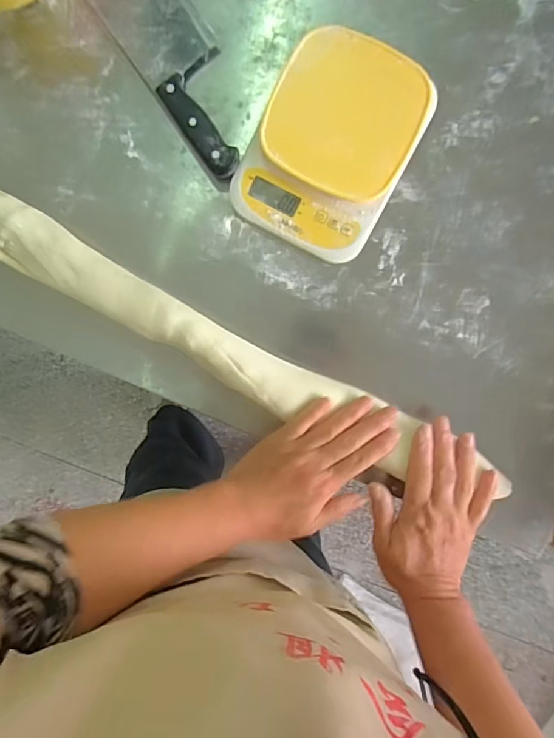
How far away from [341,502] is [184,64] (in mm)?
468

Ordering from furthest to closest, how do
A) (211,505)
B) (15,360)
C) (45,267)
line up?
(15,360)
(45,267)
(211,505)

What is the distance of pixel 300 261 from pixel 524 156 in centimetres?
24.5

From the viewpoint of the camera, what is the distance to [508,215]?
480 mm

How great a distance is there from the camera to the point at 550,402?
0.492 metres

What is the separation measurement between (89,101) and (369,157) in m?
0.297

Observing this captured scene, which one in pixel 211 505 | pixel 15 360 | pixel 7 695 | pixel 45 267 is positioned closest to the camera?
pixel 7 695

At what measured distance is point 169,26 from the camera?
0.478 metres

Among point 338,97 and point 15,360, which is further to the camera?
point 15,360

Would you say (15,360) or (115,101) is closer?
(115,101)

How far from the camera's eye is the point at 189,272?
0.502 meters

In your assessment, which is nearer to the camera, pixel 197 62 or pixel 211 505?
pixel 211 505

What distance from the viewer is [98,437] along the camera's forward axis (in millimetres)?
1311

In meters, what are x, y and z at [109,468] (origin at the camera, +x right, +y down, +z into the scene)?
(-0.470, 0.281, 1.335)

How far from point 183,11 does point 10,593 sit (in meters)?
0.535

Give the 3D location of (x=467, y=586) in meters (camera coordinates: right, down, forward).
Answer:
(0.522, 0.597, 1.303)

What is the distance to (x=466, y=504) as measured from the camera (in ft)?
1.511

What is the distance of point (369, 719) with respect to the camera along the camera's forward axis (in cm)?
20.0

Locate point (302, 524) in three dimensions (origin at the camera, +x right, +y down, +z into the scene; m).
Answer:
(0.024, 0.147, 0.451)

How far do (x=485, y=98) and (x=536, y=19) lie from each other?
8.7cm

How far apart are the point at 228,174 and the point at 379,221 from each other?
0.161 m

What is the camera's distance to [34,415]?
129.7 centimetres

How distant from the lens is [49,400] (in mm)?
1294
